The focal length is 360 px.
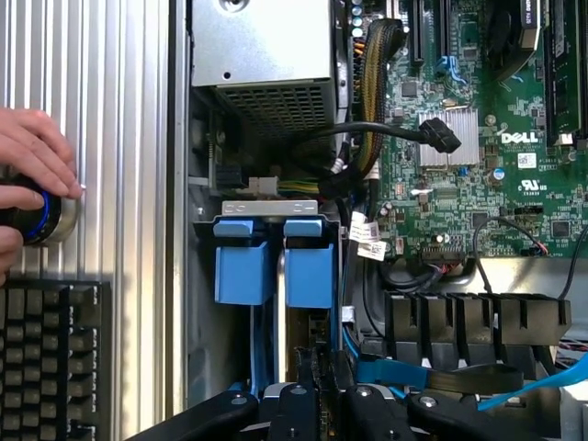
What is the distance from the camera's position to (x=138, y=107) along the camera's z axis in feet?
1.156

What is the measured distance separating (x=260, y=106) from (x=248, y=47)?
3.1 cm

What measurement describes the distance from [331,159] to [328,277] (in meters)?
0.162

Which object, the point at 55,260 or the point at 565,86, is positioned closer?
the point at 565,86

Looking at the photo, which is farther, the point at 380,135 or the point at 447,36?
the point at 447,36

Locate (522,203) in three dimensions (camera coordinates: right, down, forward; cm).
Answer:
(17.9, -1.7, 28.0)

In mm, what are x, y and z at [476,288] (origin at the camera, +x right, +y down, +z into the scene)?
(150, 52, 294)

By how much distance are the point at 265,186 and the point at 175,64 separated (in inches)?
3.34

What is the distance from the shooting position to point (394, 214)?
11.50 inches

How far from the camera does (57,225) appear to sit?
33.4 cm

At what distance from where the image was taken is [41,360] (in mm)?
314

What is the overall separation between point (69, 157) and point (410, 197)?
1.053ft

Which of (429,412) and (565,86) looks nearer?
(429,412)

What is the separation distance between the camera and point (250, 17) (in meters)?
0.160

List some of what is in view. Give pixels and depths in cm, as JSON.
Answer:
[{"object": "black keyboard", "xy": [51, 359], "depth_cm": 31.0}]

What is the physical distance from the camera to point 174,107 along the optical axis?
0.523ft

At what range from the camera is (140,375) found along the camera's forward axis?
0.340 meters

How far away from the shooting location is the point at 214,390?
19.9 cm
